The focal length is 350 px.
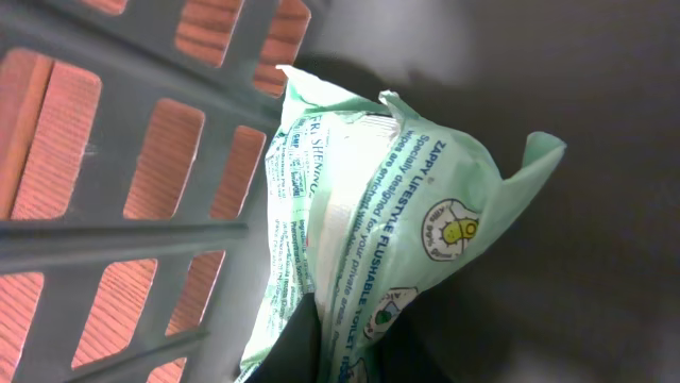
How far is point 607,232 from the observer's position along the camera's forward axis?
0.088m

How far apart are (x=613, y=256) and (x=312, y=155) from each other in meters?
0.080

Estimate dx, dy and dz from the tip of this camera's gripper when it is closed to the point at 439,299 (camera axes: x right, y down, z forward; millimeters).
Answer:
(29, -3, 5)

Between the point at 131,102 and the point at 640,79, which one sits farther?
the point at 640,79

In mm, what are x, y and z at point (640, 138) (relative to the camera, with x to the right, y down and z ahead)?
(75, -13, 86)

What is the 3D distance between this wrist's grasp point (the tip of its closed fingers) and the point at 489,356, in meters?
0.044

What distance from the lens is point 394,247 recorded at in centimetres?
6.8

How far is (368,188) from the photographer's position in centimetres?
7.1

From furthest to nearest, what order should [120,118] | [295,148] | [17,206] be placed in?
[17,206] > [295,148] > [120,118]

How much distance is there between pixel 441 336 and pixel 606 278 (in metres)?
0.045

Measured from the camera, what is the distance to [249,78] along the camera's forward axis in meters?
0.084

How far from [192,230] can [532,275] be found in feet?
0.296

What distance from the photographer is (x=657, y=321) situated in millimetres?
84

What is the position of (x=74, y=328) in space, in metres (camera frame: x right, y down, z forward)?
(-0.055, 0.028, 0.070)

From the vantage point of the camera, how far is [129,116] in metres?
0.063

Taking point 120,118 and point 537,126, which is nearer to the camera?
point 120,118

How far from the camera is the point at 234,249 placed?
103 millimetres

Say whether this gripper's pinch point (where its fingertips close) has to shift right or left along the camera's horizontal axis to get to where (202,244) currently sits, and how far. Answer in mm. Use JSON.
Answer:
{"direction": "left", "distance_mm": 36}

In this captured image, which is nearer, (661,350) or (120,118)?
(120,118)

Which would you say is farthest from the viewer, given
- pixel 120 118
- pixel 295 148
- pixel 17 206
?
pixel 17 206

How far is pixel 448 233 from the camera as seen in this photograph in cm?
6.8

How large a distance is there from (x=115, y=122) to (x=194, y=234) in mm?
35

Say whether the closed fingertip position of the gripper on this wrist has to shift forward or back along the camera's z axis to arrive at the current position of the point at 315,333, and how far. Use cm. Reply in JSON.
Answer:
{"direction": "back", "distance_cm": 2.1}

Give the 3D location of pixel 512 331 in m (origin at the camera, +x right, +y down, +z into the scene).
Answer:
(0.047, 0.038, 0.094)

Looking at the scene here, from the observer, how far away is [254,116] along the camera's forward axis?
90 millimetres

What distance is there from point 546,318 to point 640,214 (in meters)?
0.035
